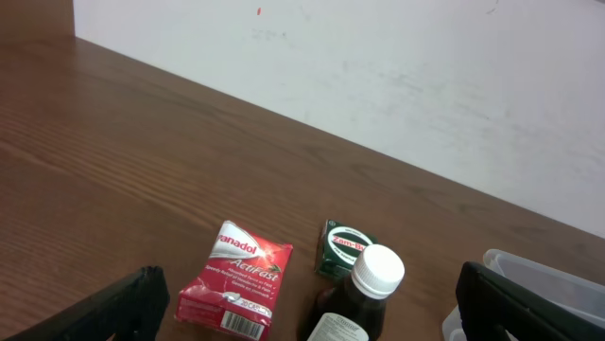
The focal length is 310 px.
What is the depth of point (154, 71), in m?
0.614
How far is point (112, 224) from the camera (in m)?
0.288
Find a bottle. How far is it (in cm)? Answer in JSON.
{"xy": [350, 306], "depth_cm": 20.4}
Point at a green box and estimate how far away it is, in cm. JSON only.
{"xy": [343, 242], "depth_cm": 33.2}
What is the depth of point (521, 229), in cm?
55.4
